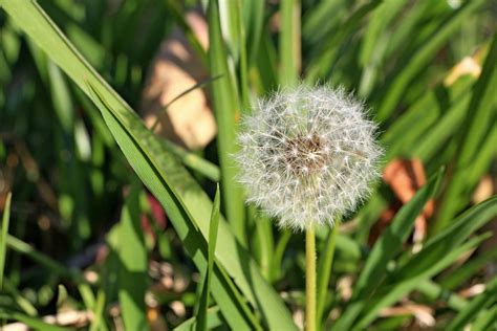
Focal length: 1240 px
Query: What does the dry brown leaf near (176, 82) measure across, in mm? Number only.
Result: 24
Query: Teleop here, how wide is the dandelion seed near (307, 155) so I can set the jaws, in mm? Number only.
Result: 40
Query: Distance between the dry brown leaf near (176, 82) and the dandelion seed near (307, 155) please
(in mm) Number only.
Result: 163
Query: Tell me: the dry brown leaf near (176, 82) or the dandelion seed near (307, 155), which is nearer the camera?
Result: dandelion seed
